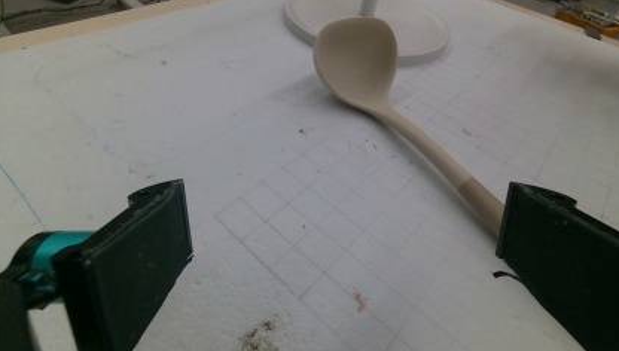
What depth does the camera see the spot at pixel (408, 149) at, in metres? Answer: About 0.261 m
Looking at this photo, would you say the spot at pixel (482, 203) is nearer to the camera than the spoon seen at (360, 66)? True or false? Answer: True
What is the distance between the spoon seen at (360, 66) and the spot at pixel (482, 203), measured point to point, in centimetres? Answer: About 15.3 cm
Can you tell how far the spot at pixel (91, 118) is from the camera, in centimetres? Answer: About 24.2 cm
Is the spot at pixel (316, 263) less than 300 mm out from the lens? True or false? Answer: True
